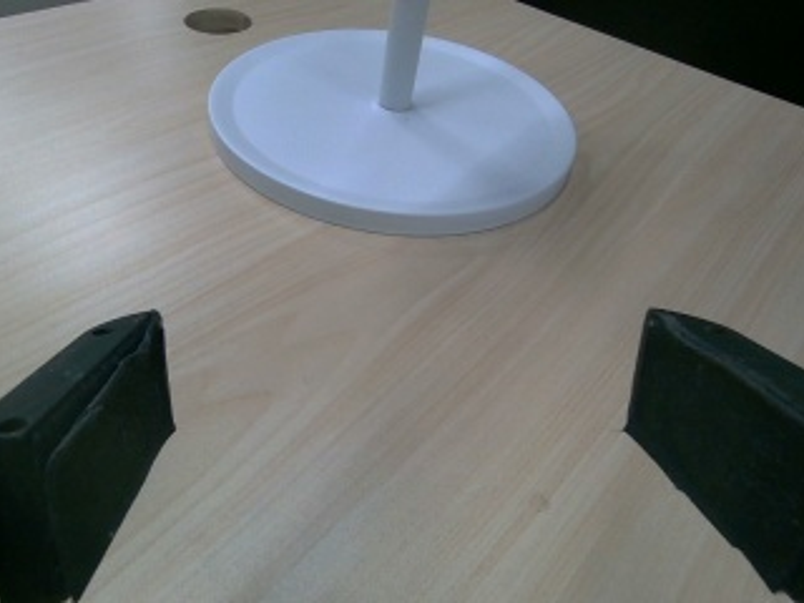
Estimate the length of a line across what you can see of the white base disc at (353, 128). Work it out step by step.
Physical size ≈ 19.4 cm
Endpoints: (210, 110), (574, 157)
Size in the image = √((574 − 210)² + (157 − 110)²) = 367 px
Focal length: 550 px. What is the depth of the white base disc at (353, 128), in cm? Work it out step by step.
Depth = focal length × physical size ÷ size in the image = 550 × 19.4 ÷ 367 = 29.1 cm
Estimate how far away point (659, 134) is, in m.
0.336
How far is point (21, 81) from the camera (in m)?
0.312
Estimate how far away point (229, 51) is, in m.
0.361
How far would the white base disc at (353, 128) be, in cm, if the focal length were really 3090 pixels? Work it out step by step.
Depth = focal length × physical size ÷ size in the image = 3090 × 19.4 ÷ 367 = 163.3 cm
